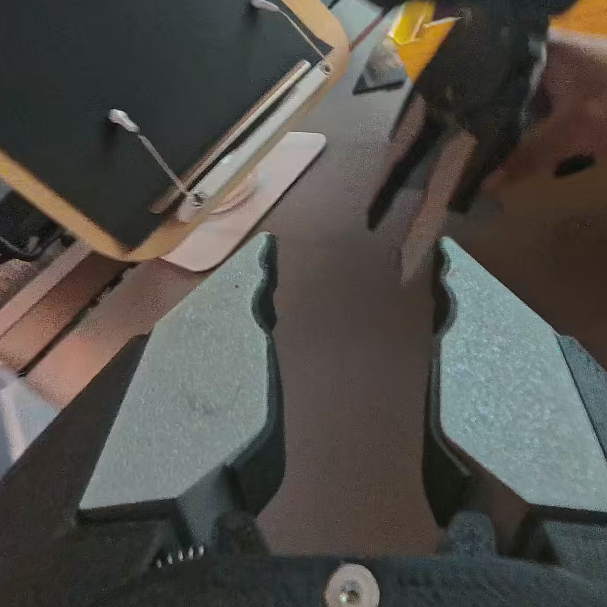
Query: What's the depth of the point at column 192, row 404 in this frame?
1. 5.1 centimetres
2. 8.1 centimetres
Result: 2. 8.1 centimetres
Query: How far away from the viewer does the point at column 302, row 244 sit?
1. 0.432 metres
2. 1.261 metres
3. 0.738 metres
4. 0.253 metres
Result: 1. 0.432 metres
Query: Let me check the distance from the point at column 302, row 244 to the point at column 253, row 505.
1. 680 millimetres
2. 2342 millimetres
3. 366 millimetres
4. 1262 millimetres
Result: 3. 366 millimetres
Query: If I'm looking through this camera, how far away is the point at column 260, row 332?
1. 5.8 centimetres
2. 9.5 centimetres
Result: 2. 9.5 centimetres
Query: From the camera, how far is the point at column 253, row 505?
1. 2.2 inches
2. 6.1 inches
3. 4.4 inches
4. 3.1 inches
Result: 4. 3.1 inches
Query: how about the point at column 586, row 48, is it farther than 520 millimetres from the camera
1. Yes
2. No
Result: 2. No
